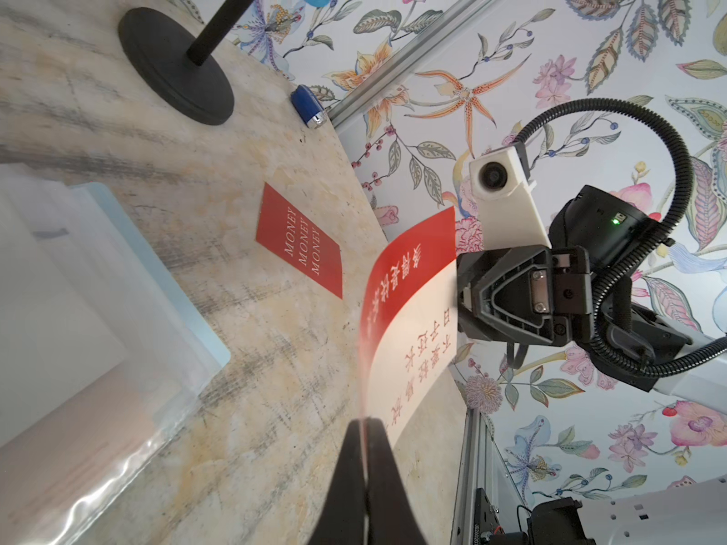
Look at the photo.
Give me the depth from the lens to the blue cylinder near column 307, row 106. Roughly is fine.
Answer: Approx. 53 cm.
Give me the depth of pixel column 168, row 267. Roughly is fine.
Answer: Approx. 23 cm.
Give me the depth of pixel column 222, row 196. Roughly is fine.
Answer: Approx. 30 cm.
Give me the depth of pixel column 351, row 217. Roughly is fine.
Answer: Approx. 56 cm.
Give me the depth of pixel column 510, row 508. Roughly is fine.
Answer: Approx. 63 cm.
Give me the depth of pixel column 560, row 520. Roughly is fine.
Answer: Approx. 39 cm.
